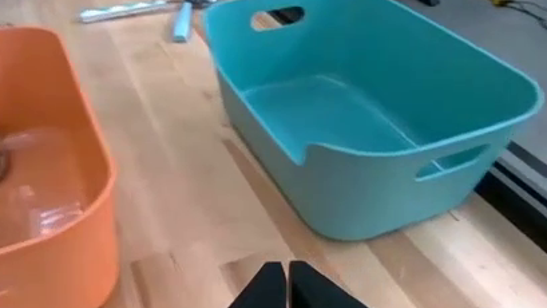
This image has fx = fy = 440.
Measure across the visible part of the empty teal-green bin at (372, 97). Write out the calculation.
True size ≈ 20.8 cm
Edges: (205, 29), (476, 184)
Apparent size = √((476 - 205)² + (184 - 29)²) = 312 px
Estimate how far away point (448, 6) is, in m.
2.835
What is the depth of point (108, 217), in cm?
18.2
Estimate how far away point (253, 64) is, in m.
0.361
